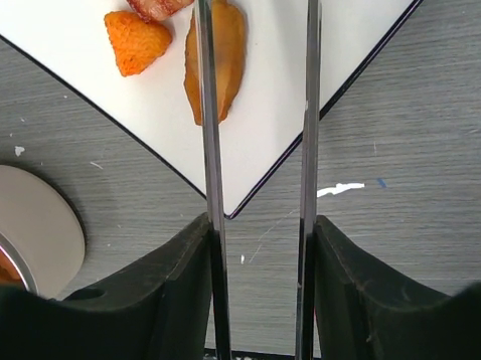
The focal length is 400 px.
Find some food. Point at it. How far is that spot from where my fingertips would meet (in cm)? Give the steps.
Where the fingertips would meet: pixel (262, 220), depth ≈ 14.9 cm
Food: pixel (140, 42), depth ≈ 20.6 cm
Forward = object depth − fingertip depth = 20.6 − 14.9 = 5.7 cm
Right of the fingertips ≈ -6.5 cm
Down from the fingertips ≈ -8.6 cm
Distance = √(forward² + right² + down²) = √(5.7² + (-6.5)² + (-8.6)²) = 12.2 cm
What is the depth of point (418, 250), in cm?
25.0
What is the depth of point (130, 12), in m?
0.208
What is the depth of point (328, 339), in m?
0.095
